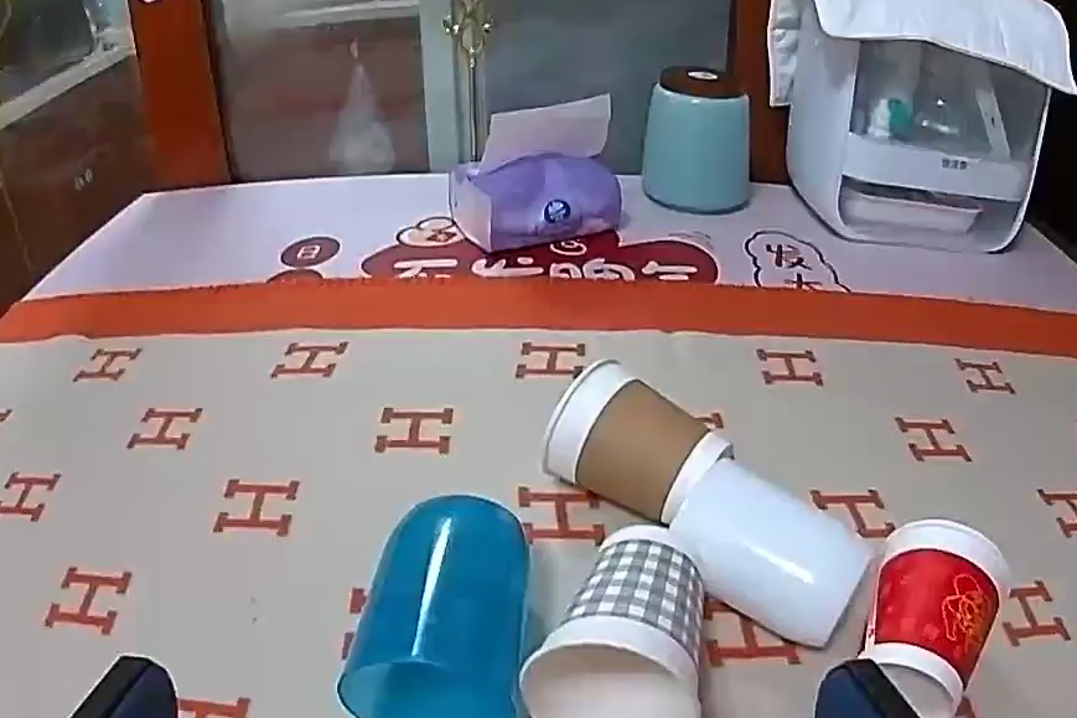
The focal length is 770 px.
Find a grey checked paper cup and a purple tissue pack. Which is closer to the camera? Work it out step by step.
Grey checked paper cup: at (611, 681), depth ≈ 27.1 cm
Purple tissue pack: at (536, 200), depth ≈ 64.0 cm
Comparison: 27.1 < 64.0
Closer to the camera: grey checked paper cup
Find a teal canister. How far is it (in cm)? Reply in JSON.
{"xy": [693, 155], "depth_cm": 68.1}
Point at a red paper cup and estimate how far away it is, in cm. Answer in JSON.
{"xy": [941, 580], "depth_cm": 28.7}
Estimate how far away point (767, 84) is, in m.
0.725
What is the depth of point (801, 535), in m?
0.324
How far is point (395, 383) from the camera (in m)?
0.507
